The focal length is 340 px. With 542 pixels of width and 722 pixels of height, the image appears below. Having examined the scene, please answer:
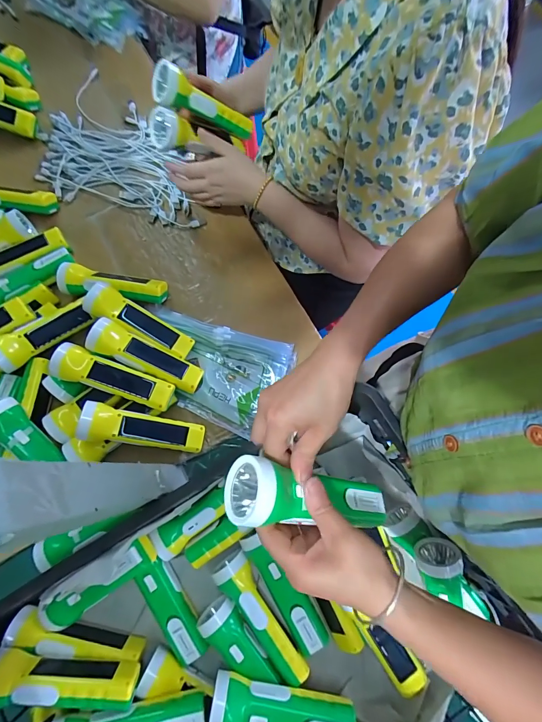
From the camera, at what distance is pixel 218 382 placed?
545mm

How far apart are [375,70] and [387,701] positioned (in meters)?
0.74

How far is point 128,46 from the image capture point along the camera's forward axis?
735mm

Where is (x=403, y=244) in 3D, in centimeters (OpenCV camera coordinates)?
(12.0, -10.5, 30.9)

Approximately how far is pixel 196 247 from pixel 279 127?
0.23 metres

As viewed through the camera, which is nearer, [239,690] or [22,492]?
[22,492]

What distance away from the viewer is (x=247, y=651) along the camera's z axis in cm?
42.3

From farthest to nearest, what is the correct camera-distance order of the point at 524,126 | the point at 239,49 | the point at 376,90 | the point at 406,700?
1. the point at 239,49
2. the point at 406,700
3. the point at 376,90
4. the point at 524,126

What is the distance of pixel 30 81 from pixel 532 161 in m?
0.91

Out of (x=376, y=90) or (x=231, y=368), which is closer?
(x=376, y=90)

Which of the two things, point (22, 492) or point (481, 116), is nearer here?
point (22, 492)

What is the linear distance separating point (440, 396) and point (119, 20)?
1.04 meters

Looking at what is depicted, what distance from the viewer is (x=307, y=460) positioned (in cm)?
28.1

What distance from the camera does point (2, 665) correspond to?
0.38 m

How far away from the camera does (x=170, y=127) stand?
0.51 metres

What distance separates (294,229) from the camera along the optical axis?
56.4 cm

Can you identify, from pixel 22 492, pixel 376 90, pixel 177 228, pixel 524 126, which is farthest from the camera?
pixel 177 228

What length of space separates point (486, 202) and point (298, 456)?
0.24 meters

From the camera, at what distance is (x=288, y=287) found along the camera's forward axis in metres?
0.62

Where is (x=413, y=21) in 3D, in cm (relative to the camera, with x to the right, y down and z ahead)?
(13.9, -33.1, 33.6)

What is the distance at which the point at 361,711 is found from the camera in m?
0.42

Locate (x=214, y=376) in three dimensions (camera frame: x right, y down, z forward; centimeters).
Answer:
(-9.2, 2.5, 54.8)

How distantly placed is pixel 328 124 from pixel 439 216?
0.22m
